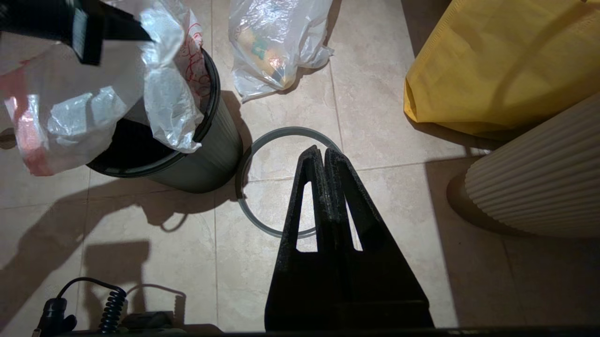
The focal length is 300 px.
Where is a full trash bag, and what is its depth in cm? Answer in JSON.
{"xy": [271, 42], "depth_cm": 69.7}
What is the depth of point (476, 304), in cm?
58.8
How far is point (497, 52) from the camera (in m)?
0.468
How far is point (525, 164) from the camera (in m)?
0.418
